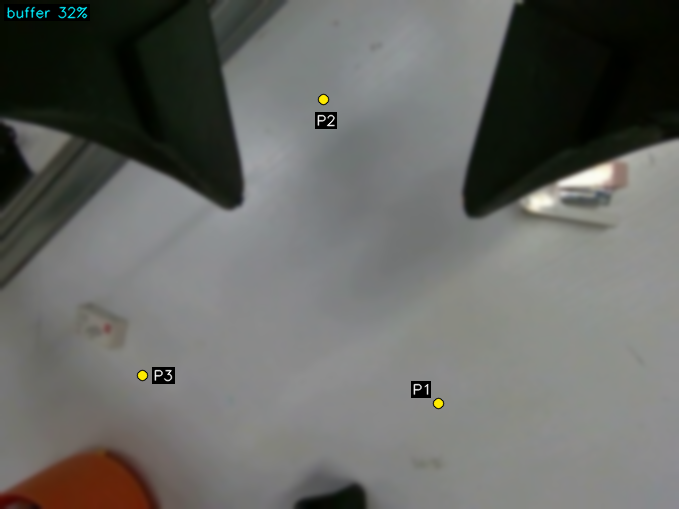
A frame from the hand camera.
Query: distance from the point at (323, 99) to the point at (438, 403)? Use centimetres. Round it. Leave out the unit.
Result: 26
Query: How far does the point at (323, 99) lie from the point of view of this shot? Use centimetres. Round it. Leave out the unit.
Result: 34
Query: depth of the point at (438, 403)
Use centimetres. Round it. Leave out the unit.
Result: 33
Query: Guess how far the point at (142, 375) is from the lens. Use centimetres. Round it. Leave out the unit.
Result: 43
